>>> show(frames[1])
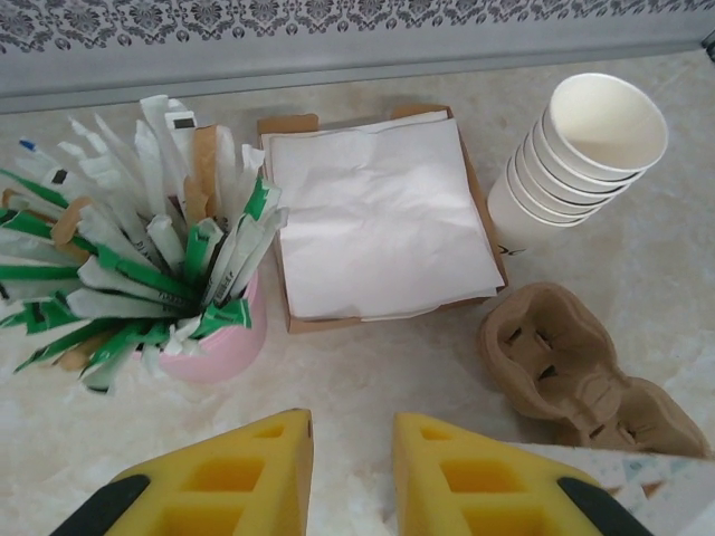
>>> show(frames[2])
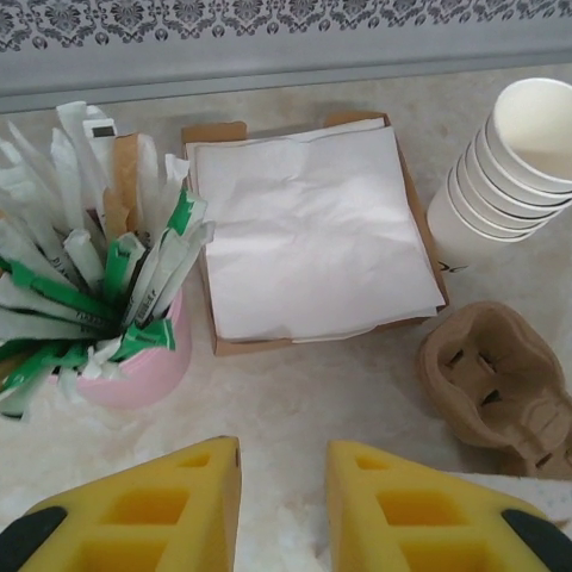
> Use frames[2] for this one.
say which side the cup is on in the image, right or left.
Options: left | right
right
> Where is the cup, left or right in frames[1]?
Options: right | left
right
